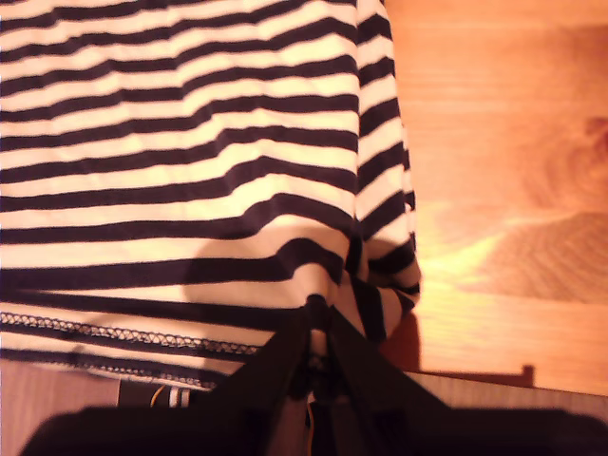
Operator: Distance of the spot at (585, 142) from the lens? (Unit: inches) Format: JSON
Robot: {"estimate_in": 8}
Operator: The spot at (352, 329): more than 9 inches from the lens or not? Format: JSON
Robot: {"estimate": false}
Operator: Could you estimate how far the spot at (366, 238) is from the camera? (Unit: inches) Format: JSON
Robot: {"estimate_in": 8}
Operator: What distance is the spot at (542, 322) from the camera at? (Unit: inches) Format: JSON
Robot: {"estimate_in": 8}
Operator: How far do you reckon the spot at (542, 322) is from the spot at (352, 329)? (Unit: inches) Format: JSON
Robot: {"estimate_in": 5}
